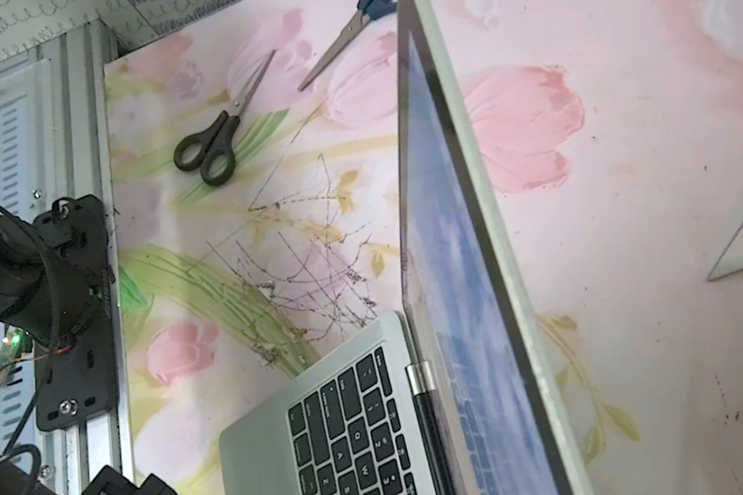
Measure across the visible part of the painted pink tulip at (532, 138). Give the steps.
Real size ≈ 10.7 cm
Edge pixels: (514, 66), (544, 186)
Size in the image = √((544 - 514)² + (186 - 66)²) = 124 px
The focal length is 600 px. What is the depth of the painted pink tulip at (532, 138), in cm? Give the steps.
Depth = focal length × real size / size in the image = 600 × 10.7 / 124 = 51.8 cm
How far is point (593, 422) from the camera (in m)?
0.407
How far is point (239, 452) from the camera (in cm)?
43.1
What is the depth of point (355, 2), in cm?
57.2
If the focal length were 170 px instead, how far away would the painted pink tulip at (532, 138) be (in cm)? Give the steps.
Depth = focal length × real size / size in the image = 170 × 10.7 / 124 = 14.7 cm
